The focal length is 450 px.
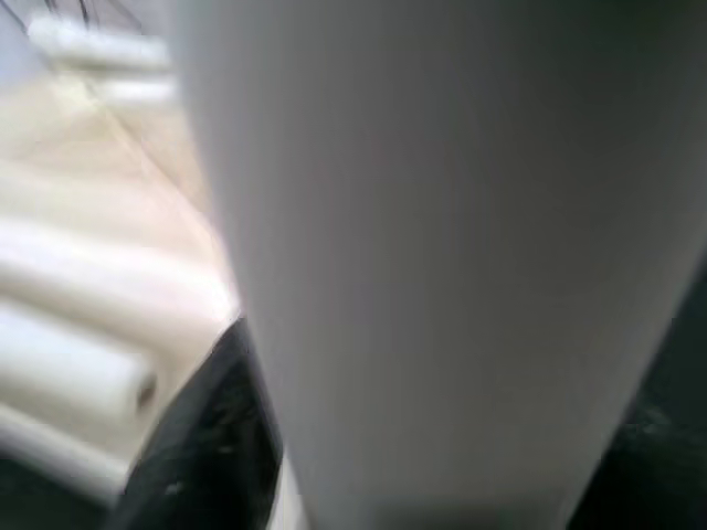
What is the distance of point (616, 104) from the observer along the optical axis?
4.2 centimetres

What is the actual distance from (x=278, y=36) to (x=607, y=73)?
0.031 metres

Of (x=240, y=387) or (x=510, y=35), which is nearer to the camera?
(x=510, y=35)

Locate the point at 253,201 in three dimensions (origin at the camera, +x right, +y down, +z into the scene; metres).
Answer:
(-0.012, -0.007, 0.054)

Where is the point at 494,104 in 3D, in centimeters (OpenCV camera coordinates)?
(1.3, -1.5, 4.2)

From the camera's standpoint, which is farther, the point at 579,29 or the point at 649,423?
the point at 649,423

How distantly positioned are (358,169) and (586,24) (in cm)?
2.4

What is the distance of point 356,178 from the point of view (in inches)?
1.88

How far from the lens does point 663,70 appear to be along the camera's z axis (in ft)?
0.135

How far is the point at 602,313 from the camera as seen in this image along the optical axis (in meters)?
0.054

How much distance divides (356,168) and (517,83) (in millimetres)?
17

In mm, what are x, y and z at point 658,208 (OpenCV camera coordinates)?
(33, -6, 48)

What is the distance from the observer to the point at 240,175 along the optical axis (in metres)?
0.054

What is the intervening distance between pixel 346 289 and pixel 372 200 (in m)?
0.012

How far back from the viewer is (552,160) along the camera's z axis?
44mm

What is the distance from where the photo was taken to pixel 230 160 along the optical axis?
53 millimetres

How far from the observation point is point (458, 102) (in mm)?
42

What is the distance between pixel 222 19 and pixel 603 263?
0.048 m

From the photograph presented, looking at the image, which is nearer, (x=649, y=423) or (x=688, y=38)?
(x=688, y=38)

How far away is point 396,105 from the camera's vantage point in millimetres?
44
